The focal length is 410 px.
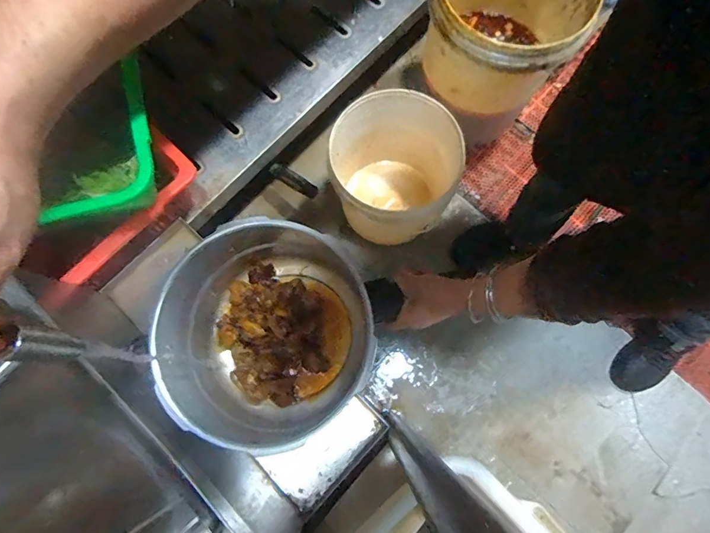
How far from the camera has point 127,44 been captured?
22.0cm

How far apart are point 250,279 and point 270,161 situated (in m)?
0.344

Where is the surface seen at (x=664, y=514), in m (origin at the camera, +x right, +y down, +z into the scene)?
(0.649, 0.520, 0.859)

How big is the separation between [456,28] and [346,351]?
604 mm

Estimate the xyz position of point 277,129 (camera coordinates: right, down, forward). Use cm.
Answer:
(-17.0, -29.7, 88.7)

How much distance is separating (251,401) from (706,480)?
969 mm

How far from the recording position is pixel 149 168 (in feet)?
1.914

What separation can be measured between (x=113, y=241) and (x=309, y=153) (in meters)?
0.582

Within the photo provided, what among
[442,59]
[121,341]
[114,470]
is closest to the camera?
[114,470]

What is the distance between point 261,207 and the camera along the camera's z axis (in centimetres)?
103.1

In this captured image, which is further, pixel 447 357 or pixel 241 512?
pixel 447 357

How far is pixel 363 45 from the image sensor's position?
3.060ft

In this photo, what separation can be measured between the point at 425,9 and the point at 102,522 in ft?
3.876

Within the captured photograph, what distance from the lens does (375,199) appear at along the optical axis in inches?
42.45

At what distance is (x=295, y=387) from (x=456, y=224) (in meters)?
0.583

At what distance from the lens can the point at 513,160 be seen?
42.57 inches

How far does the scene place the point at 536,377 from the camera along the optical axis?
0.936 metres

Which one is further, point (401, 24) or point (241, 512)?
point (401, 24)

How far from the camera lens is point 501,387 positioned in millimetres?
920

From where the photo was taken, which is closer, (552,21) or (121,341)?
(121,341)

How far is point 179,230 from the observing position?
2.588ft

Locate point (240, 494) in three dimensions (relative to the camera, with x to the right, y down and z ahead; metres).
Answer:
(-0.187, 0.372, 0.665)

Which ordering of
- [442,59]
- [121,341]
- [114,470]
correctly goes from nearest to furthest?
[114,470]
[121,341]
[442,59]
